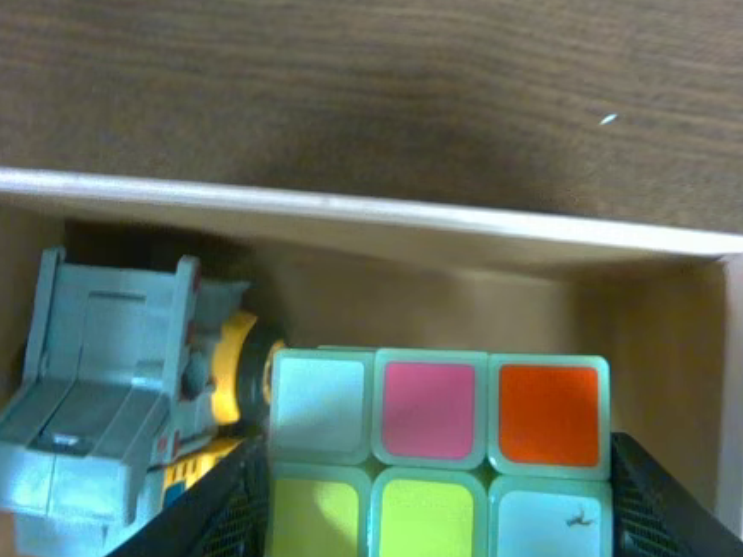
1. Can the hand, opened 37 millimetres, get around the colourful cube at (547,388)?
Yep.
